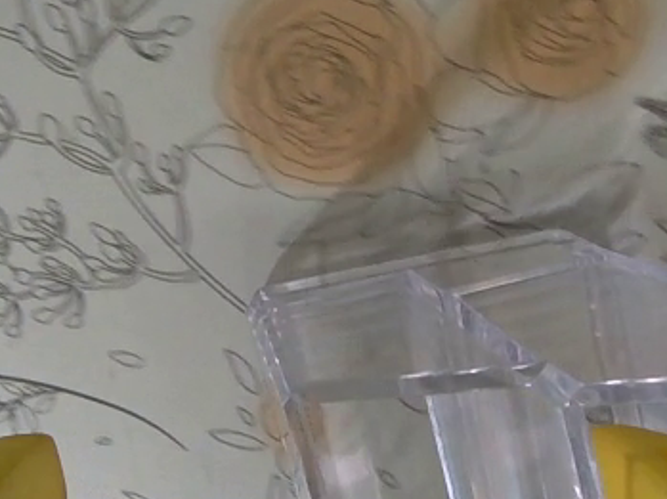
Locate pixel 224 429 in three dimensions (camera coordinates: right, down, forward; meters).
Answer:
(-0.022, 0.036, 0.153)

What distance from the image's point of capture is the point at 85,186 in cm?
14.4

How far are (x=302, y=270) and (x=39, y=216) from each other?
5.4 cm

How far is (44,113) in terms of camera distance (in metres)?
0.14

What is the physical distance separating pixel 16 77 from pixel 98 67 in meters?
0.02

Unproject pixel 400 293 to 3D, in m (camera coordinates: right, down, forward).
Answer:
(0.012, 0.008, 0.135)

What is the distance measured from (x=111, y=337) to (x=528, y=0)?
0.10 meters

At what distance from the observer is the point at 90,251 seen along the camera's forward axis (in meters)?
0.15

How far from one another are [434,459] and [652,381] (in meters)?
0.04

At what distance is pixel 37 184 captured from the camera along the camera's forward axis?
0.14 m

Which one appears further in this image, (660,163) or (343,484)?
(343,484)

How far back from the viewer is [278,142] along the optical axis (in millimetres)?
136

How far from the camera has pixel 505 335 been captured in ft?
0.44

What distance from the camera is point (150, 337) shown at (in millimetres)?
150

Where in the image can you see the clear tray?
(457,358)

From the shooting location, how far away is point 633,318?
131mm

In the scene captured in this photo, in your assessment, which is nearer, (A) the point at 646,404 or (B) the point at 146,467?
(A) the point at 646,404
